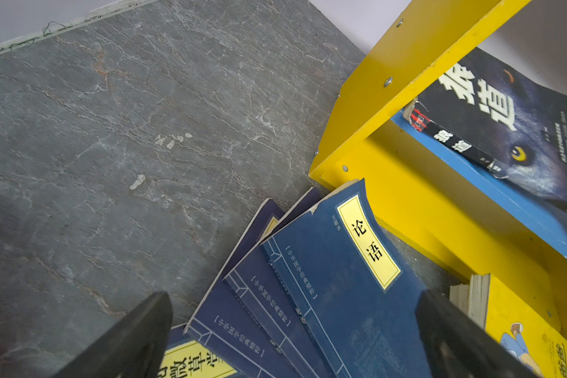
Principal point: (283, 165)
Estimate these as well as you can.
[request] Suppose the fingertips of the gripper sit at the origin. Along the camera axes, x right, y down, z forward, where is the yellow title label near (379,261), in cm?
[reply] [9.7, 4.5, 17.1]
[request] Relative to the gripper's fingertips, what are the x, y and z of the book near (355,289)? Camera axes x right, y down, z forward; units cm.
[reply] [6.5, 6.0, 14.6]
